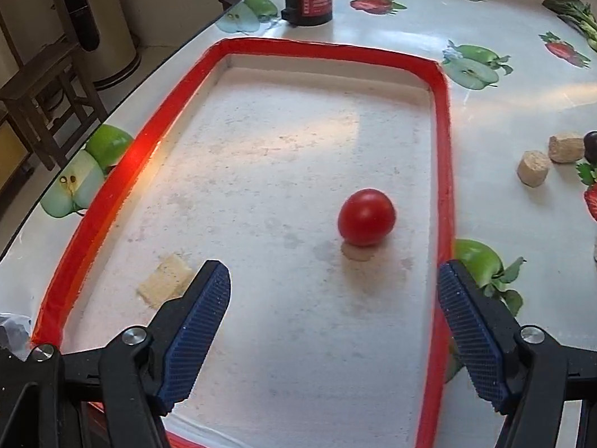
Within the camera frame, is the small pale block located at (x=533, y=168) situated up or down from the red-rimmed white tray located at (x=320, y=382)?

Up.

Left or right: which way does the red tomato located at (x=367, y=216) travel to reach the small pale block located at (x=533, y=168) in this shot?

Right.

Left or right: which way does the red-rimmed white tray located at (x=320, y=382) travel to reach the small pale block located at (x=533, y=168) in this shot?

Right.

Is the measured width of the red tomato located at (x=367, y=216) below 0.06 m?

Yep.

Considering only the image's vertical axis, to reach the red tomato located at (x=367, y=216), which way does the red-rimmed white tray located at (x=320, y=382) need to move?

Up.

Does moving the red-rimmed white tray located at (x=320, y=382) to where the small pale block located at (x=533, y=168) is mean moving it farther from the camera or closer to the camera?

Farther.

